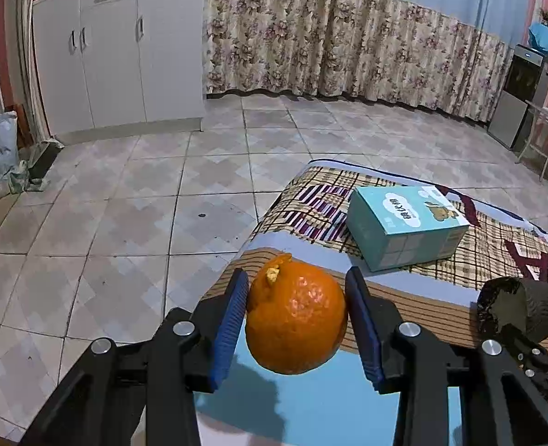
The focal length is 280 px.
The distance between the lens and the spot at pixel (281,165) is 1.3 m.
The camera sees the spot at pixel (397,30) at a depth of 1.7 m.
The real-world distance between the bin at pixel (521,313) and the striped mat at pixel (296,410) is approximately 0.2 m.
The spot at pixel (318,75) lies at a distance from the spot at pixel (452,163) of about 1.2 m.
